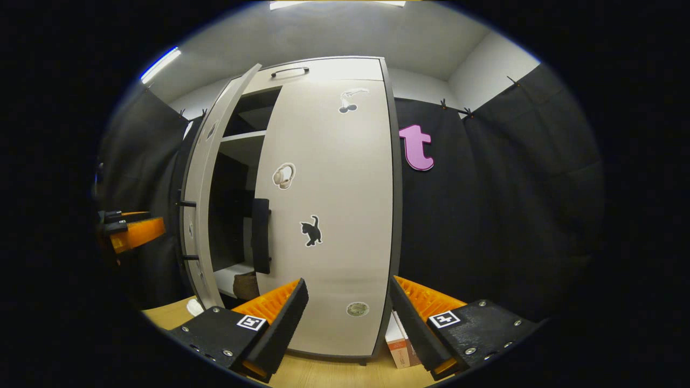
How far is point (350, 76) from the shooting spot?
1.070 feet

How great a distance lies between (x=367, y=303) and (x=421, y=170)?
66.9cm

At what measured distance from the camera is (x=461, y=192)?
2.238 ft

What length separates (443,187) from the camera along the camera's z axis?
703 mm

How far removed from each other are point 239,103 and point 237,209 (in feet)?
1.41

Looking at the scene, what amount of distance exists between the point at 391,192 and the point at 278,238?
0.729 ft

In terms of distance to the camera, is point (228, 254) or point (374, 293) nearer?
point (374, 293)

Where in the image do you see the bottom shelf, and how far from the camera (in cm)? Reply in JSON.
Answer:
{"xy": [226, 277], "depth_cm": 36.6}

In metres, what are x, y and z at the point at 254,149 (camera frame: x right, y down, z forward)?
(-0.265, -0.162, 0.426)

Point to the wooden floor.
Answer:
(334,374)

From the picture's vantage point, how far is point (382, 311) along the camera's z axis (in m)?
0.27

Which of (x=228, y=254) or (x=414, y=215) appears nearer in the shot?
(x=228, y=254)

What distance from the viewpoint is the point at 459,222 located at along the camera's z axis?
2.179ft

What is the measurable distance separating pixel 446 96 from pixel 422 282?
184.6 cm

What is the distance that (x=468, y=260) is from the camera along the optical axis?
621 millimetres

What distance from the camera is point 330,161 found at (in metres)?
0.30

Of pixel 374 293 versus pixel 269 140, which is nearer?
pixel 374 293

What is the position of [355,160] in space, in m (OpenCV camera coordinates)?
(0.016, -0.076, 0.298)

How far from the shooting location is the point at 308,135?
1.014 ft
